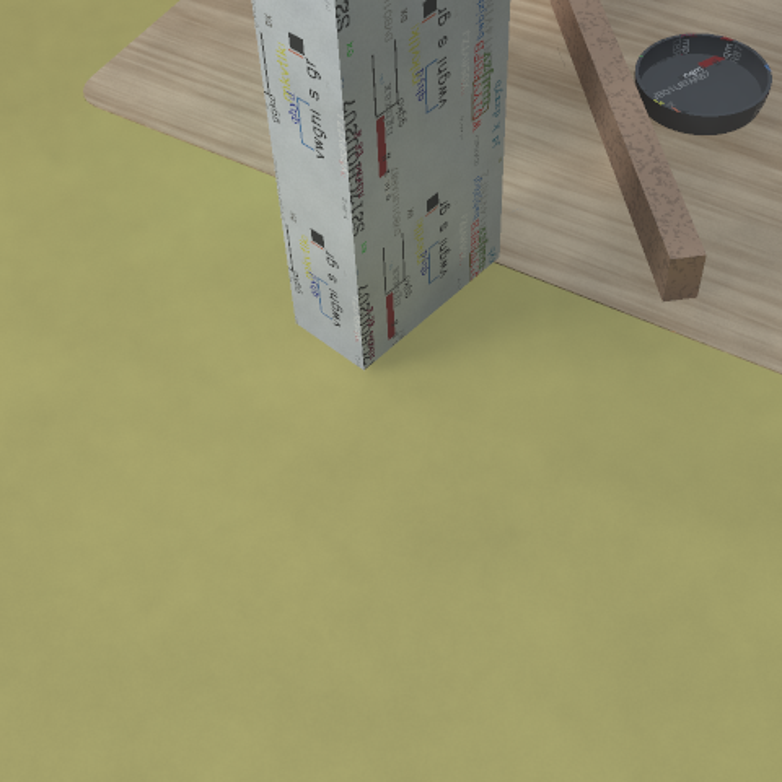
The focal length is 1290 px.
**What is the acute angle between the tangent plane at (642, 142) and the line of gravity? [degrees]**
90°.

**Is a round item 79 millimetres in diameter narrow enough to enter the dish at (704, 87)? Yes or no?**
No.

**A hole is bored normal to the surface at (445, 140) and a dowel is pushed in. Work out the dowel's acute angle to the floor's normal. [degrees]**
90°.

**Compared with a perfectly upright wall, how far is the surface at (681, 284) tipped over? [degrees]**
0°.

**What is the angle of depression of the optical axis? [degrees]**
51°.

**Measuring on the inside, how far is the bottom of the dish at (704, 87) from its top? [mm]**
8 millimetres.

